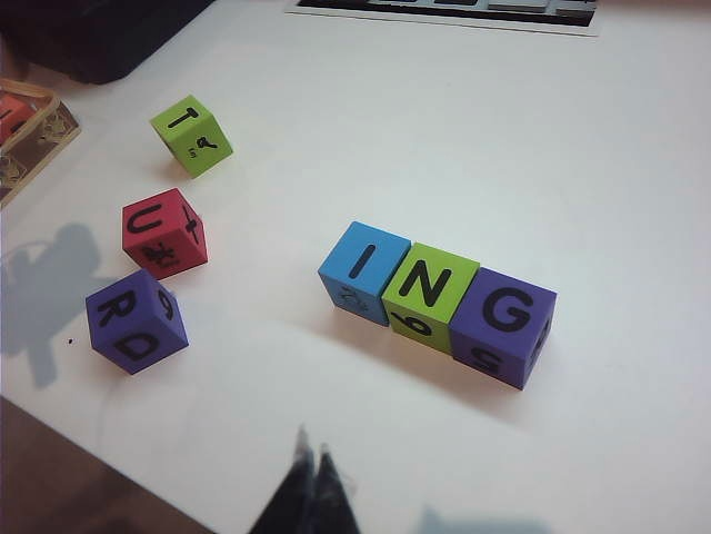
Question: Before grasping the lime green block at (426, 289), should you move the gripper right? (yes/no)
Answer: Yes.

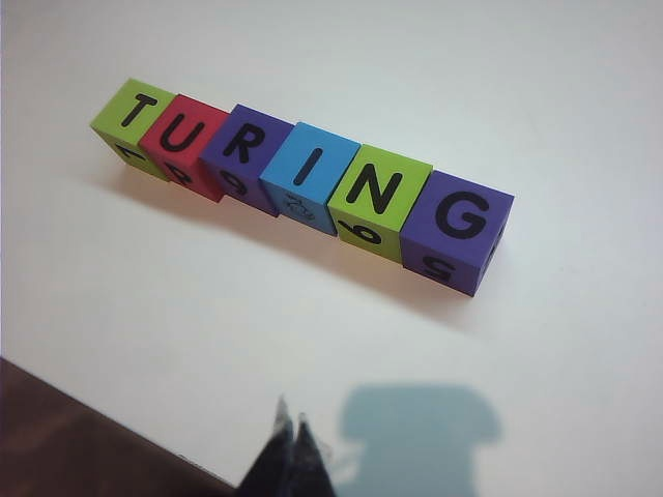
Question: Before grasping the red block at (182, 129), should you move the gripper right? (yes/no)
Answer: No.

